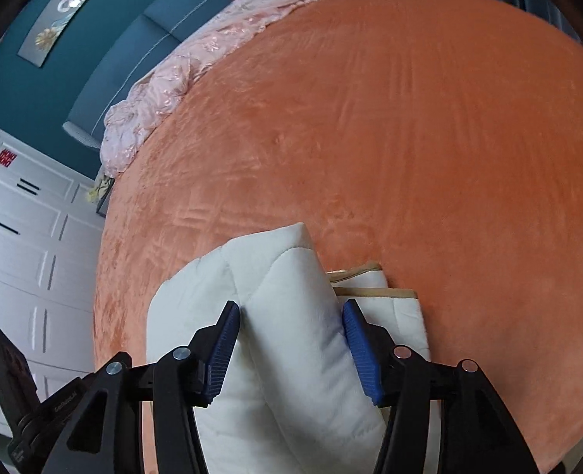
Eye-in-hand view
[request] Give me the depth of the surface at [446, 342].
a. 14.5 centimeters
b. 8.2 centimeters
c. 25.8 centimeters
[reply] a
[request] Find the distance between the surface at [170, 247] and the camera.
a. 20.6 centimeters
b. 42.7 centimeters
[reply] b
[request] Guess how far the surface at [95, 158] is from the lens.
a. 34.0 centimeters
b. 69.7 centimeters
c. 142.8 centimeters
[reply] c
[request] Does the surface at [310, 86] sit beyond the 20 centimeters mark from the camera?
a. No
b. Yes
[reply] b
